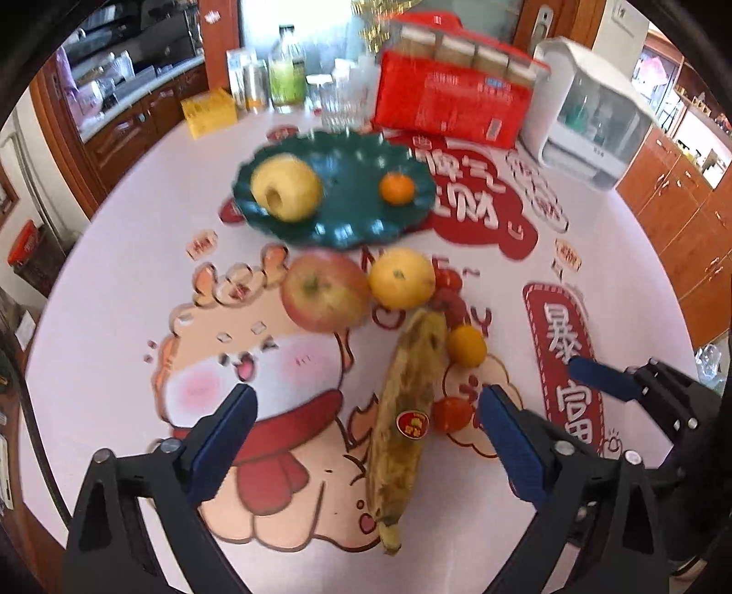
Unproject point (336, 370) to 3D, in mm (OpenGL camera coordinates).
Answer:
(-22, -47, -216)

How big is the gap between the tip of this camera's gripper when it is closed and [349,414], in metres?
0.08

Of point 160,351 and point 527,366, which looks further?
point 527,366

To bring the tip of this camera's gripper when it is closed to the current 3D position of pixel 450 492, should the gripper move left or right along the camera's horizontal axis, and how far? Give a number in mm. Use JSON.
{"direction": "right", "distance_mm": 66}

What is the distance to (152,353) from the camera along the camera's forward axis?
0.665 feet

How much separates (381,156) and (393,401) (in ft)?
1.06

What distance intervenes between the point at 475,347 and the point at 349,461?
128 mm

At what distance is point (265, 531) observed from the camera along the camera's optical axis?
0.15 m

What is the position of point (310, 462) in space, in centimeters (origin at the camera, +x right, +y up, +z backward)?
(-3.9, -11.0, -18.0)

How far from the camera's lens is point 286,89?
0.40 m

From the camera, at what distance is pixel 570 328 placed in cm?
25.5

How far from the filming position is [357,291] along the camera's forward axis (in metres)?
0.20

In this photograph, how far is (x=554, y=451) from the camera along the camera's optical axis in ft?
0.21

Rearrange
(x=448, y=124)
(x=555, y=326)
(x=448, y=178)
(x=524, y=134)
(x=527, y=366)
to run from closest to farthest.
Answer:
(x=527, y=366), (x=555, y=326), (x=448, y=178), (x=448, y=124), (x=524, y=134)

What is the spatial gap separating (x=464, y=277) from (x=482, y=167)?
0.25m

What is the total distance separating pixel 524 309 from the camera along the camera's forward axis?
261 mm

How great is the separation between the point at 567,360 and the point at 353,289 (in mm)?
235

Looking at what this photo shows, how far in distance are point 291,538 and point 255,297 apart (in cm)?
20.4

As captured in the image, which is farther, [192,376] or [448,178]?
[448,178]

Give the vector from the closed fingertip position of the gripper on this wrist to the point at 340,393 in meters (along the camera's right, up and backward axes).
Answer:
(-0.018, -0.029, -0.077)

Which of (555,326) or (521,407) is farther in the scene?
(555,326)

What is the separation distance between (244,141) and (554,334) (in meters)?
0.53

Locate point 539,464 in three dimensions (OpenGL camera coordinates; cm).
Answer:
(5.0, -4.4, -6.0)

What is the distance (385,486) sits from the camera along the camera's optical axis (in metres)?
0.15

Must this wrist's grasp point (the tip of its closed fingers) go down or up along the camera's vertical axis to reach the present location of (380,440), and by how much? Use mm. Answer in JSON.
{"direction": "down", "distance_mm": 47}

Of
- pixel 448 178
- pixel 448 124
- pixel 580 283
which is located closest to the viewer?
pixel 580 283

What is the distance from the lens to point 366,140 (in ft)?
1.16
